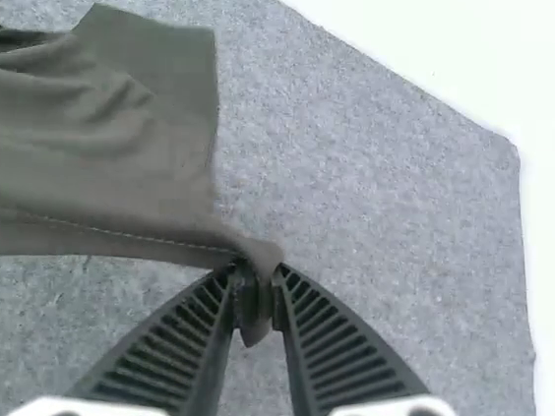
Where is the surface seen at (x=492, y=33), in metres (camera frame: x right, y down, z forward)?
(0.234, -0.189, 0.481)

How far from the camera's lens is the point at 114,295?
327 millimetres

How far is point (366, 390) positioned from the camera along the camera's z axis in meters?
0.085

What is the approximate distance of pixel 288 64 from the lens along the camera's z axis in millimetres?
479

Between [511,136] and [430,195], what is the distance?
0.648 ft

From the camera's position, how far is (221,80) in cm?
43.1

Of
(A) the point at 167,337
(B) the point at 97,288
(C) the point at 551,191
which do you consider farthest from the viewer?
(C) the point at 551,191

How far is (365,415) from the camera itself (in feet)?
0.240

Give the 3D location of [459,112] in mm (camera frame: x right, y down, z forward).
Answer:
(236, -124, 579)

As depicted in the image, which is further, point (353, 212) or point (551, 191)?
point (551, 191)

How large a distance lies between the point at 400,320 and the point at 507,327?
0.473 ft

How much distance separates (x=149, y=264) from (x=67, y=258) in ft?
0.186

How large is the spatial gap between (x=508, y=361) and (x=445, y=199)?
18.2 centimetres

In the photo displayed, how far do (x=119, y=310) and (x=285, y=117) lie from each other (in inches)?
9.59

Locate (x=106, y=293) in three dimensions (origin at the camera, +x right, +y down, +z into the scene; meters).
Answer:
(-0.123, 0.061, 0.326)

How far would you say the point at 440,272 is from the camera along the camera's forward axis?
473 mm

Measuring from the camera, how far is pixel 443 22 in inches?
19.13

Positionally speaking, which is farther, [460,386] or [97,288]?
[460,386]

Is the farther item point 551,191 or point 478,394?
point 551,191

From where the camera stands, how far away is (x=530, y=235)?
56.3 centimetres

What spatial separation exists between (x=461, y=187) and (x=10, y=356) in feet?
1.561

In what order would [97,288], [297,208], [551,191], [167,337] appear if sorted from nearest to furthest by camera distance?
[167,337] → [97,288] → [297,208] → [551,191]

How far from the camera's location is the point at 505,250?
53.1 cm
